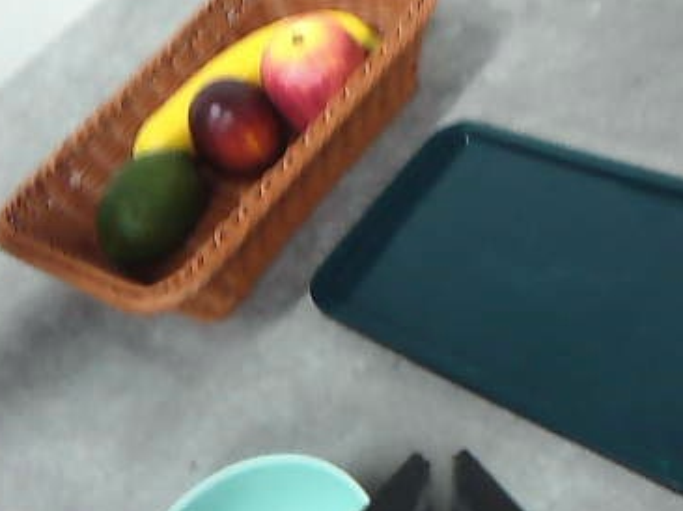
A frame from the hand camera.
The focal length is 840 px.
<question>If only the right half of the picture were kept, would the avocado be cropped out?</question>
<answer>Yes</answer>
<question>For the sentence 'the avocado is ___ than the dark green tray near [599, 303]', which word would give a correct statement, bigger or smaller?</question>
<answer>Smaller</answer>
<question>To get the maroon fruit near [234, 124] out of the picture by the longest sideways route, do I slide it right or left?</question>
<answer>Right</answer>
